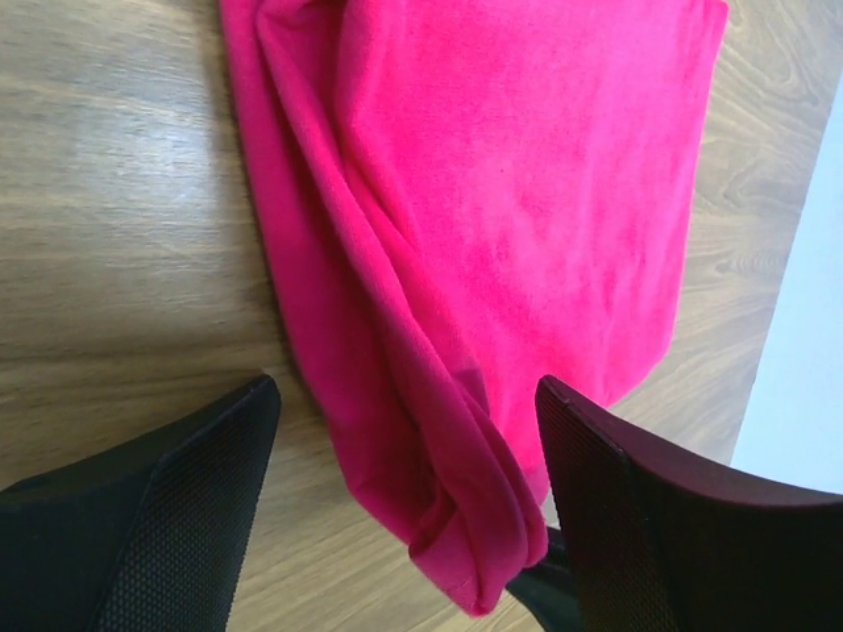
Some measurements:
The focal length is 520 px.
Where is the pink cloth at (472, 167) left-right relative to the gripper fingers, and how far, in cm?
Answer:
right 2.1
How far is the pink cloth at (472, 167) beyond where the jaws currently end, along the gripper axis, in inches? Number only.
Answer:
2.2
